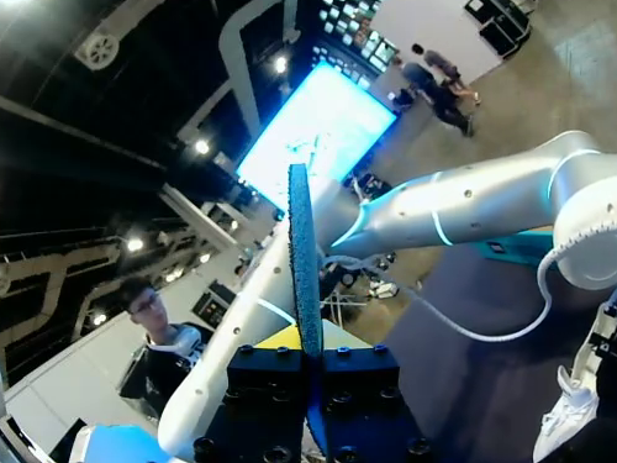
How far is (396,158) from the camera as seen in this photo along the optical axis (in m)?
5.652

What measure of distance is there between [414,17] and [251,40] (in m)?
3.597

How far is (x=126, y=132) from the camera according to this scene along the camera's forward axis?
3836 mm

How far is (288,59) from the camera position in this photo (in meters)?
5.956

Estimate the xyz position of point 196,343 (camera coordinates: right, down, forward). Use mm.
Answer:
(-519, 522, 1047)

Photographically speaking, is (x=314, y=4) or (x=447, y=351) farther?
(x=314, y=4)

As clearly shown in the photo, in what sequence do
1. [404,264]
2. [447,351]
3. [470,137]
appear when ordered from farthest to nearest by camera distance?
[470,137]
[404,264]
[447,351]

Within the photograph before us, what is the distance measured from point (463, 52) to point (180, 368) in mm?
6372

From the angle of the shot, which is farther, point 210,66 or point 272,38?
point 272,38

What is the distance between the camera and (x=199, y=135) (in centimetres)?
550.1

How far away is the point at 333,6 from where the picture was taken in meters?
4.651

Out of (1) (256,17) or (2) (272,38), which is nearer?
(1) (256,17)

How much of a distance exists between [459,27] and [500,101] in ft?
7.376

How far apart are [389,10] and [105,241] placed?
8.232 m

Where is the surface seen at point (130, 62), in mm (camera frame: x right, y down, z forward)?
(-2981, -2763, 2846)

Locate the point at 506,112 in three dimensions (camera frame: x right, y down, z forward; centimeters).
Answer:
(258.5, -154.0, 240.2)

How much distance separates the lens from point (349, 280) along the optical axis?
11.746 feet

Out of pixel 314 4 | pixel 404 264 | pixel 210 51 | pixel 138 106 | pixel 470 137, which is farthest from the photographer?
pixel 314 4

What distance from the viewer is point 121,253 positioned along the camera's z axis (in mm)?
5228

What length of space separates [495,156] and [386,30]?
14.606 feet

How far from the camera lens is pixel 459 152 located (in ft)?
10.186

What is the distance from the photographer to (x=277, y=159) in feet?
5.781

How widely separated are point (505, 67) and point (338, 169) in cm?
450.4
